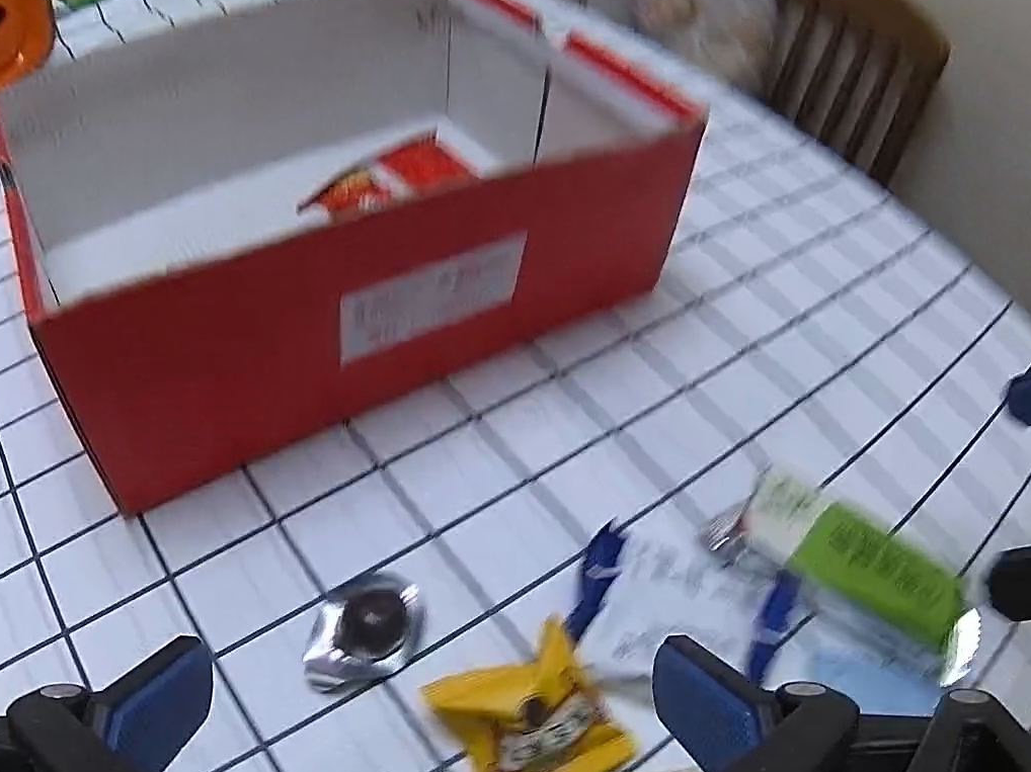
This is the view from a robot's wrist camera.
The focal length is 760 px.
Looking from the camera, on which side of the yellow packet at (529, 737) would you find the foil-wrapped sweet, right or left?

left

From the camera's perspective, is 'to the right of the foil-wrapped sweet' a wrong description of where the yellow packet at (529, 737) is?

no

